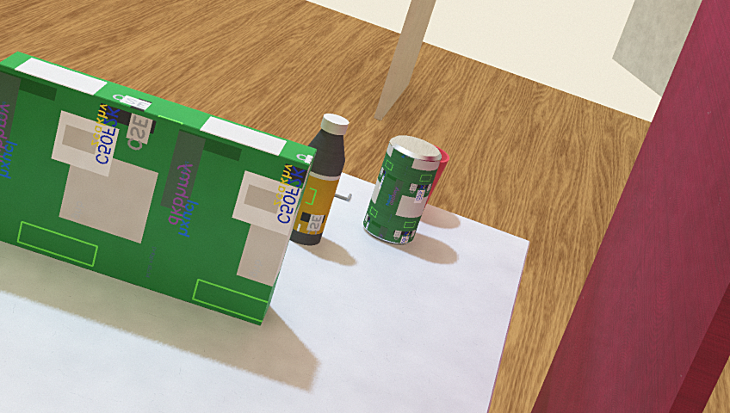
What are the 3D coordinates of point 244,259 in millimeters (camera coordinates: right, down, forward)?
(-119, 52, 1189)

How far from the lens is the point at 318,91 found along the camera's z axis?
4796mm

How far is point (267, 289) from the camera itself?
3.929 ft

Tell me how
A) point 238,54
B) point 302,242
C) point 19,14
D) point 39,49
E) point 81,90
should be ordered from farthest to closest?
point 238,54
point 19,14
point 39,49
point 302,242
point 81,90

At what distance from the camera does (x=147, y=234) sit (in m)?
1.191

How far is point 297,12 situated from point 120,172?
4.709 meters

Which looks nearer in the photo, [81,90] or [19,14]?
[81,90]

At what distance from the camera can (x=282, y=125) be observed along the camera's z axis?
14.212ft

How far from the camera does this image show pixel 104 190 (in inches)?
46.45

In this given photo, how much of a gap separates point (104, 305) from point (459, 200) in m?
3.063

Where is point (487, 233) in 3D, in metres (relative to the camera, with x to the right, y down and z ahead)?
(0.163, 0.036, 1.612)

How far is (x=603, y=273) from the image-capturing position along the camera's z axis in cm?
146.8

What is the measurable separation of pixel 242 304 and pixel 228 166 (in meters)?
0.145

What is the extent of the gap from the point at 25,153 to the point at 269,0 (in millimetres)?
4765

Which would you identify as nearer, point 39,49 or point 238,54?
point 39,49

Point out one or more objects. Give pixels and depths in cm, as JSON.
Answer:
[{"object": "can", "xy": [402, 189], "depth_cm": 145.6}]

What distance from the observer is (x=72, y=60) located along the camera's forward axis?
4295 millimetres

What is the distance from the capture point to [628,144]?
5.426 metres
